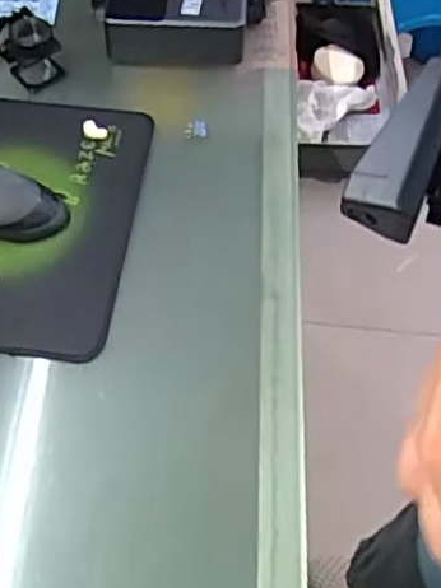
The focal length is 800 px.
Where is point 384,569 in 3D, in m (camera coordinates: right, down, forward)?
(0.167, 0.281, 0.871)

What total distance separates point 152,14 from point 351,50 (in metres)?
0.287

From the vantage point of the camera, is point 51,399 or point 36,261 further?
point 36,261

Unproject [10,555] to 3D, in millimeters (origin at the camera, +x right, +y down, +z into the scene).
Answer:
(-126, 156, 488)

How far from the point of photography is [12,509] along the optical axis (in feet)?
1.655

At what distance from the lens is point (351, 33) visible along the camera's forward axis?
902 millimetres

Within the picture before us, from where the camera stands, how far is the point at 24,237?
2.002 feet

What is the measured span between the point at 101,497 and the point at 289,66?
451 millimetres

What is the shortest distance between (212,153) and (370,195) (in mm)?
401

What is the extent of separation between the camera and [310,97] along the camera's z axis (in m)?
0.842

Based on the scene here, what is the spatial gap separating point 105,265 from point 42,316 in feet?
0.216

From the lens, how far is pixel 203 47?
722mm

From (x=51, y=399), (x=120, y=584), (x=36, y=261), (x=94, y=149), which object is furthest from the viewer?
(x=94, y=149)

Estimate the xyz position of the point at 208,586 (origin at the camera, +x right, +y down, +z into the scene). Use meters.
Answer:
(-0.008, 0.173, 0.497)

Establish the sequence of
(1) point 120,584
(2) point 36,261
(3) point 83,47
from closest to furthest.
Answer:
(1) point 120,584
(2) point 36,261
(3) point 83,47

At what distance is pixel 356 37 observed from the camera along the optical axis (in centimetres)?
90.1

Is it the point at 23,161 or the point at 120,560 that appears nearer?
the point at 120,560

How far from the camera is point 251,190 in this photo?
0.683 m

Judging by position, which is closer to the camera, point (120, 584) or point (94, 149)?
point (120, 584)

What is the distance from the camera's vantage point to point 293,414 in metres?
0.558

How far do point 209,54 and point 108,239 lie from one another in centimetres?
22.1

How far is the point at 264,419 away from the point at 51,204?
0.231m

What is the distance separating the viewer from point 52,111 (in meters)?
0.703
